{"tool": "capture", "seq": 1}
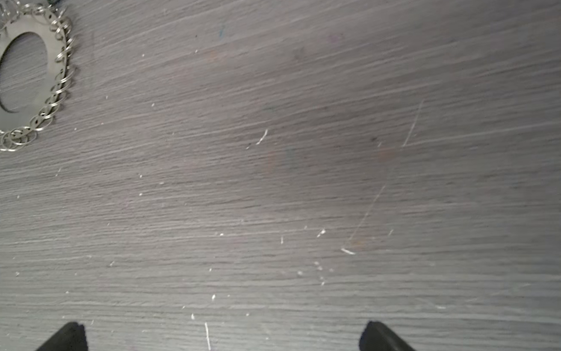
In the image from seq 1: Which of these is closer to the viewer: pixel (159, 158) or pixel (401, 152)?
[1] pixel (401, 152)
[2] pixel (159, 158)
[1]
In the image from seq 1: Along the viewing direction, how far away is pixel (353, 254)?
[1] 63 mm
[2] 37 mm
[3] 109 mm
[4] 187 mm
[4]
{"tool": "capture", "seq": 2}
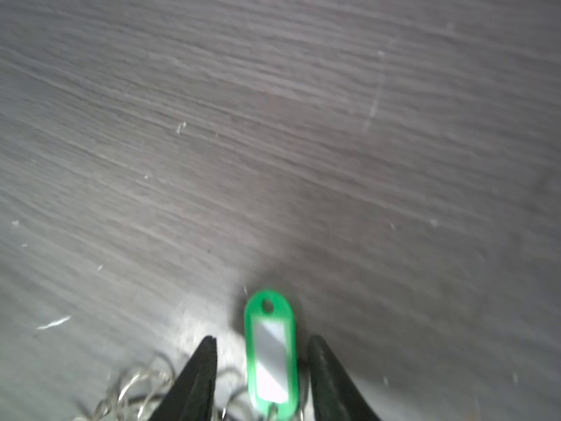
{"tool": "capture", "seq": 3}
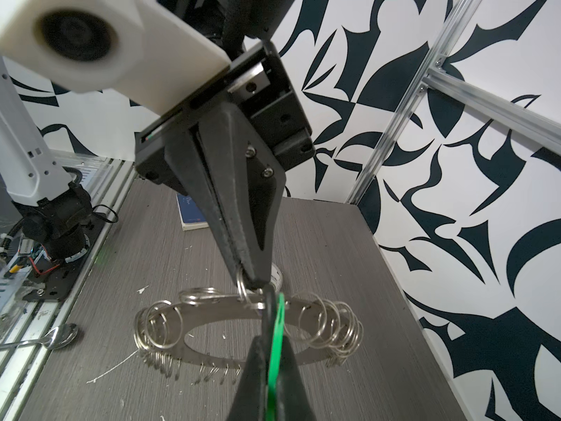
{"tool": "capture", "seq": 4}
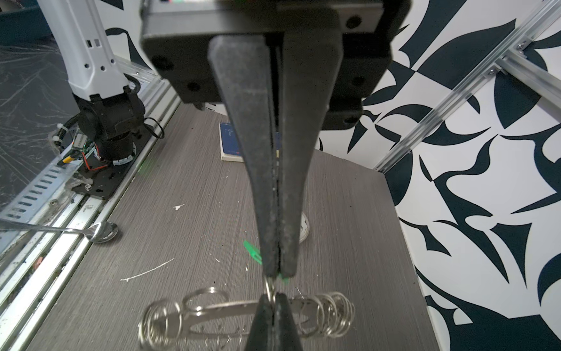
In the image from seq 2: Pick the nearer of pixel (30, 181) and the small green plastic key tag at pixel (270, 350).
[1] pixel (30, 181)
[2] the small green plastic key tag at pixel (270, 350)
[2]
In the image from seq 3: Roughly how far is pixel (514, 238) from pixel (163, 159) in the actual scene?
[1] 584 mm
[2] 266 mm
[1]
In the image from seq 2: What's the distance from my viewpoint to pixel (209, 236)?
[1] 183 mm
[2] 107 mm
[2]
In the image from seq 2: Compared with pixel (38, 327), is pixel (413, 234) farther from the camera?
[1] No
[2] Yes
[1]
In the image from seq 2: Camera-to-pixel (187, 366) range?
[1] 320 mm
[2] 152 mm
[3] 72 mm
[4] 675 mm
[3]
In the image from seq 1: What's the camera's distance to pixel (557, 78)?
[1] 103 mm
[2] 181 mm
[2]
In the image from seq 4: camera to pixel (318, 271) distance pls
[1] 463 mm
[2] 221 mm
[1]
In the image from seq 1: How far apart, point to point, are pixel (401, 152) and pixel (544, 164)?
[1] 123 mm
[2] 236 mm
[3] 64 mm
[3]
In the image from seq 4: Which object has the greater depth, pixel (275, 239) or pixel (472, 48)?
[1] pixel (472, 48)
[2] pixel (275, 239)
[1]
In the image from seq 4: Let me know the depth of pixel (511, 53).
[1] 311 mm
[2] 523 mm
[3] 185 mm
[2]
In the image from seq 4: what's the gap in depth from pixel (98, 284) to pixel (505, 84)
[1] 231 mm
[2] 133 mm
[1]
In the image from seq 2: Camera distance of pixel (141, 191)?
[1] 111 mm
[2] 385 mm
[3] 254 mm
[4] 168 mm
[1]
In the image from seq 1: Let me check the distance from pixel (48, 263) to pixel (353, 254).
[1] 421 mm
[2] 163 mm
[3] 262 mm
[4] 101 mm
[3]
